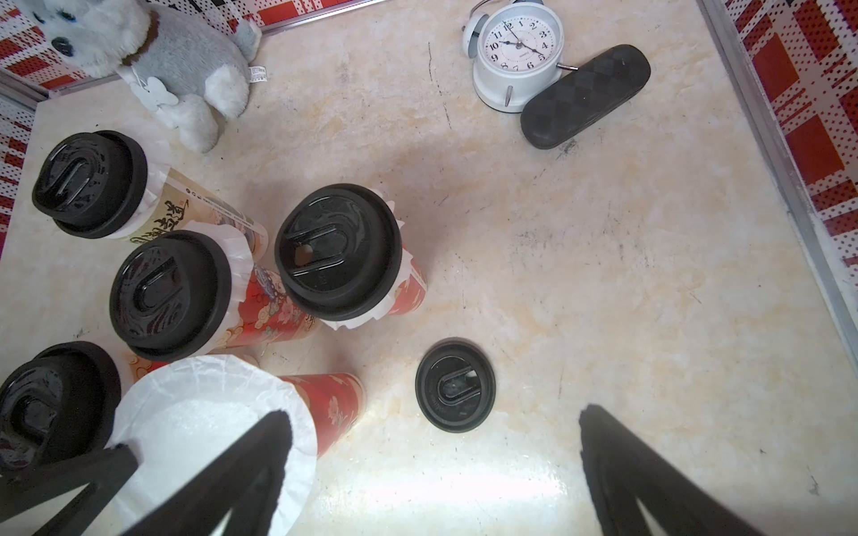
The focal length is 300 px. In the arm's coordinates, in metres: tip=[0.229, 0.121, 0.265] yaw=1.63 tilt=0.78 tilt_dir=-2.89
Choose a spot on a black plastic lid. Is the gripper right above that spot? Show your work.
Black plastic lid: at (454, 384)
Where the gripper would land: (476, 384)
Error right in the image ≈ -0.023 m
Error up in the image ≈ -0.001 m
Image right, in the arm's axes = (cos(yaw), sin(yaw)) = (cos(1.63), sin(1.63)) = (-0.059, 0.998)
Image up, in the arm's axes = (-sin(yaw), cos(yaw)) = (-0.998, -0.059)
Move = error right × image right + error up × image up = -0.023 × (-0.059, 0.998) + (-0.001) × (-0.998, -0.059) = (0.002, -0.023) m
Target = tip + move = (0.229, 0.121) + (0.002, -0.023) = (0.231, 0.098) m
Length of the move = √(0.002² + (-0.023)²) = 0.023 m
Lined up (within 0.02 m)? 0.023 ≥ 0.02, so no
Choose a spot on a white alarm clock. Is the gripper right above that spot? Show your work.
White alarm clock: at (514, 41)
Where the gripper would land: (476, 384)
Error right in the image ≈ 0.064 m
Error up in the image ≈ 0.380 m
Image right, in the arm's axes = (cos(yaw), sin(yaw)) = (cos(1.63), sin(1.63)) = (-0.059, 0.998)
Image up, in the arm's axes = (-sin(yaw), cos(yaw)) = (-0.998, -0.059)
Move = error right × image right + error up × image up = 0.064 × (-0.059, 0.998) + 0.380 × (-0.998, -0.059) = (-0.383, 0.041) m
Target = tip + move = (0.229, 0.121) + (-0.383, 0.041) = (-0.154, 0.162) m
Length of the move = √((-0.383)² + 0.041²) = 0.385 m
Lined up (within 0.02 m)? 0.385 ≥ 0.02, so no
